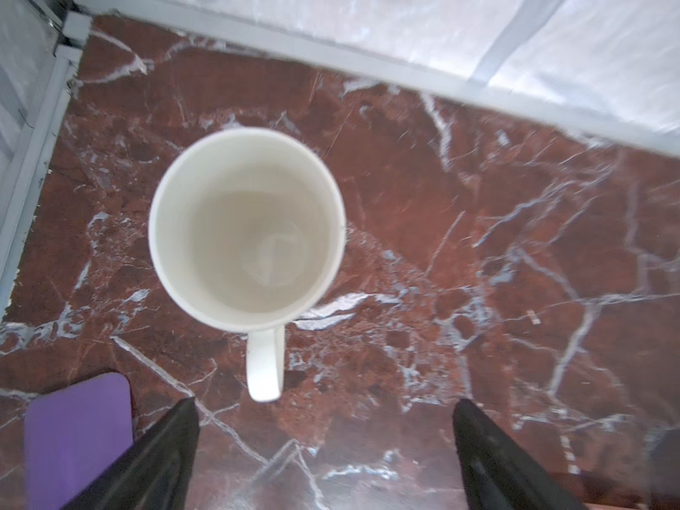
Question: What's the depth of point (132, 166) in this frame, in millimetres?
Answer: Roughly 215 millimetres

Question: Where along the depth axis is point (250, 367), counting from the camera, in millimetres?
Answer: Roughly 126 millimetres

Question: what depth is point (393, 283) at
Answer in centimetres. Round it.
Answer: Roughly 23 centimetres

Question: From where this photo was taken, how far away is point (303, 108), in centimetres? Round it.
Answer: Roughly 23 centimetres

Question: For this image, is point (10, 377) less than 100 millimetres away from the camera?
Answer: No

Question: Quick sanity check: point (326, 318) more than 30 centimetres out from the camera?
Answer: No

